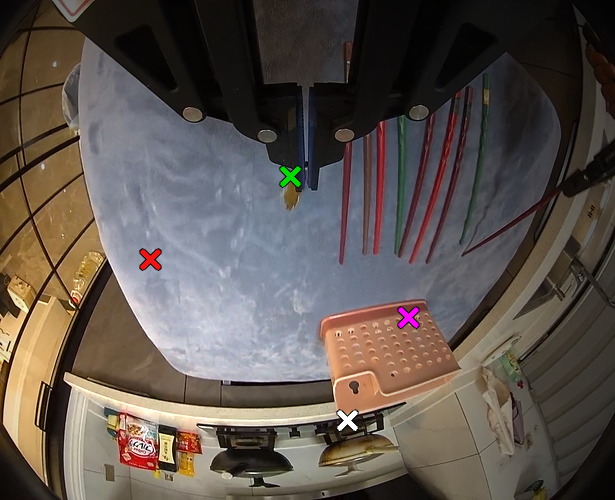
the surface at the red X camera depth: 24.4 centimetres
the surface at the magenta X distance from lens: 33.9 centimetres
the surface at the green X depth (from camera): 21.6 centimetres
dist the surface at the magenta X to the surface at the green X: 28.1 centimetres
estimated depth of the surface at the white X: 69.4 centimetres
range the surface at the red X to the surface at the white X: 85.9 centimetres
